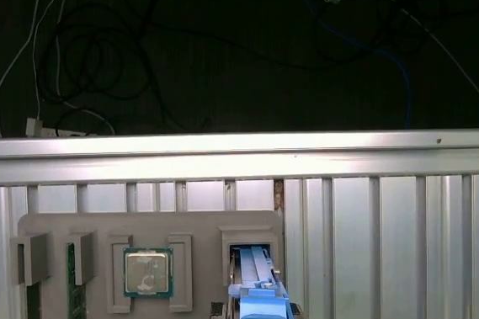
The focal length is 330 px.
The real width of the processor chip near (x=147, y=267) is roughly 0.034 meters.
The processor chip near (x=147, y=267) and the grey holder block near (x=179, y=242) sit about 0.029 meters from each other.
